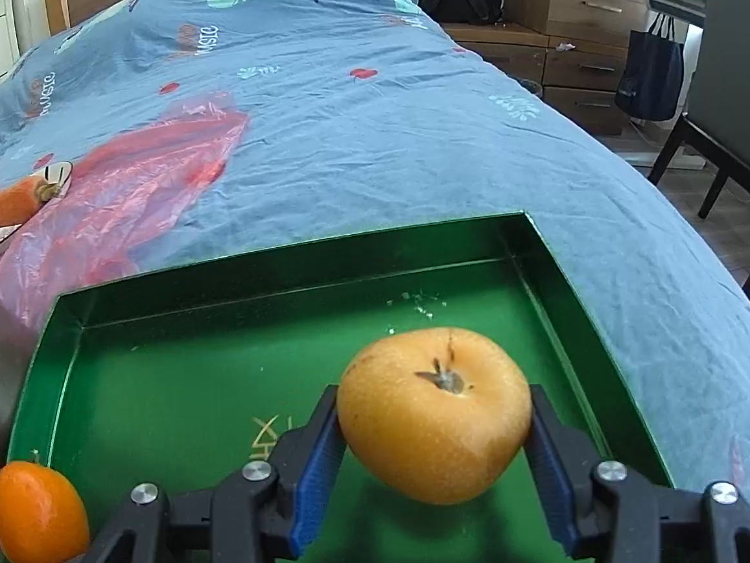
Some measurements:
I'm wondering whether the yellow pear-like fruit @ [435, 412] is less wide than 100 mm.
yes
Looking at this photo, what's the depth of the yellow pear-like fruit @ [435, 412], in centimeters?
9.0 cm
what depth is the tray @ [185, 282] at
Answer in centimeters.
19.3 cm
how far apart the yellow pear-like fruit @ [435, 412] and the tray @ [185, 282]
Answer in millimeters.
177 mm
